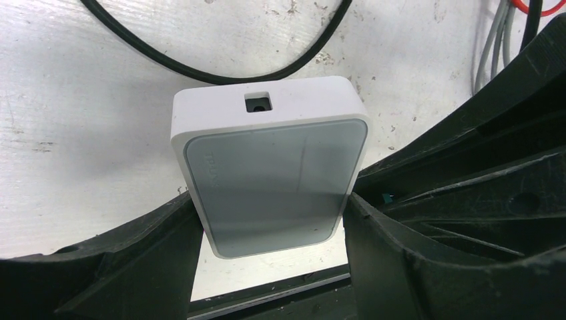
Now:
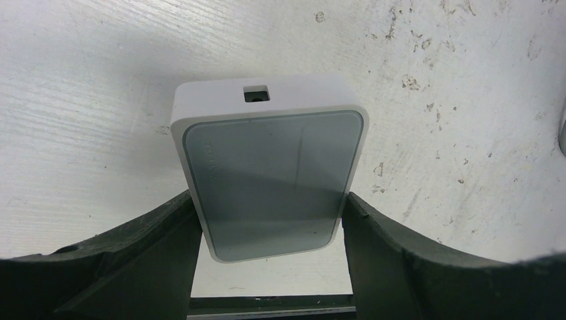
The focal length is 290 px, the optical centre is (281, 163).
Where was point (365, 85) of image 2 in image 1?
[275, 65]
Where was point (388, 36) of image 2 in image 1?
[290, 11]
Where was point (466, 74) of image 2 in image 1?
[379, 42]
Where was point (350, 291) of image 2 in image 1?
[301, 272]
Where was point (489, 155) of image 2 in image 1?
[414, 118]
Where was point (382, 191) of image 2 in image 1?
hidden
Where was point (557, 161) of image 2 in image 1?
hidden
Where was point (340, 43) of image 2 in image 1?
[239, 24]
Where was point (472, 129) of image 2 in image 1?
[394, 96]
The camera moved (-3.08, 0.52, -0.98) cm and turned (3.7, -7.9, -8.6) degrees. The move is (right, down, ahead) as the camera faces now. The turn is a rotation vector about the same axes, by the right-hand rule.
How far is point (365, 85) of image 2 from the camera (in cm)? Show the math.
Match in image 1: (275, 65)
Lens distortion: small
Corrected for the turn = (275, 65) rotated by (-3.7, 7.9, 8.6) degrees = (328, 88)
Shift in x = 328 - 365 = -37 px
Pixels from centre = 328 - 281 = 47 px
Depth = (focal length × move right - pixels from centre × move ahead) / shift = (290 × (-3.08) - 47 × (-0.98)) / (-37) = (-893.2 - (-46.06)) / (-37) = -847.14 / (-37) = 22.9 cm
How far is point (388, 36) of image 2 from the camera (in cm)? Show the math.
Match in image 1: (290, 11)
Lens distortion: small
Corrected for the turn = (290, 11) rotated by (-3.7, 7.9, 8.6) degrees = (351, 37)
Shift in x = 351 - 388 = -37 px
Pixels from centre = 351 - 281 = 70 px
Depth = (focal length × move right - pixels from centre × move ahead) / shift = (290 × (-3.08) - 70 × (-0.98)) / (-37) = (-893.2 - (-68.6)) / (-37) = -824.6 / (-37) = 22.3 cm
